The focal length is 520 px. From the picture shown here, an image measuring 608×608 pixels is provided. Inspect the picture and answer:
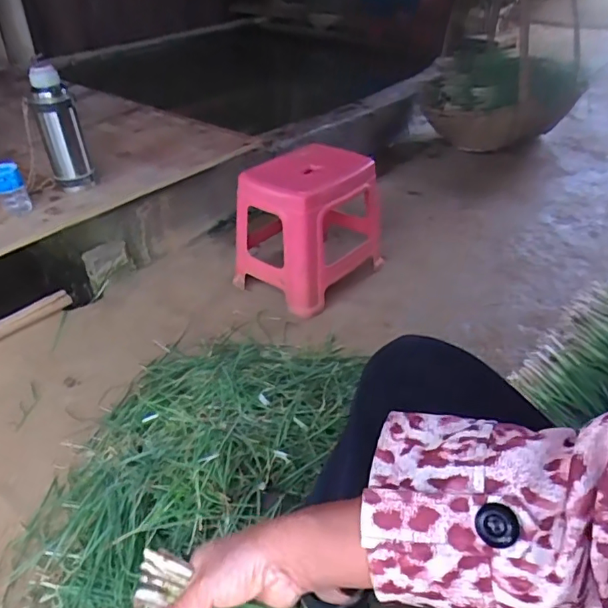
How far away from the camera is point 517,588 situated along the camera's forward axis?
319 millimetres

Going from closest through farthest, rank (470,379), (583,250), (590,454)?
1. (590,454)
2. (470,379)
3. (583,250)

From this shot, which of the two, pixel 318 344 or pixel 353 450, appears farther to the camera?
pixel 318 344

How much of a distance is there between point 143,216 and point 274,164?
457 millimetres

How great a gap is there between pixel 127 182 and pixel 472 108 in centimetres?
167.2

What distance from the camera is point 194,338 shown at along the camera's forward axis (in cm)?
121.3

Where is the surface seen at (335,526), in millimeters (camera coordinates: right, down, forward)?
(23, 159, 372)

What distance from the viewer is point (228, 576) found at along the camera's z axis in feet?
1.214

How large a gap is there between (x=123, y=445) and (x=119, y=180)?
2.594 feet

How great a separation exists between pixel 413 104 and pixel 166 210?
1543mm

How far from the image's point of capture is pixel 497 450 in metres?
0.352

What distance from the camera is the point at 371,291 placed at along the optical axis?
4.580 feet

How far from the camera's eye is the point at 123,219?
1463 millimetres

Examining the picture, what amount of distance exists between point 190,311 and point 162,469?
0.526 metres

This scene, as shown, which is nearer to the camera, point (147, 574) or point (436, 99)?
point (147, 574)

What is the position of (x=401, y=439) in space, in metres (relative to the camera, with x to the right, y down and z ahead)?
(0.073, 0.101, 0.391)

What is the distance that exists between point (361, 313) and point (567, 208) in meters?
0.979

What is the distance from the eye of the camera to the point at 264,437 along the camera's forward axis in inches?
34.09

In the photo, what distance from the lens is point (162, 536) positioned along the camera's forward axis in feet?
2.566

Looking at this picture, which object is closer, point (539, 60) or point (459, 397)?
point (459, 397)

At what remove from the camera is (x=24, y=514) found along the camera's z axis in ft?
2.869

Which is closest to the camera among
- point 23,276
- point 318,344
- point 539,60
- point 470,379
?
point 470,379

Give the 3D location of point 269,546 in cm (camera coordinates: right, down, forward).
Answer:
(-2.4, 17.2, 37.1)
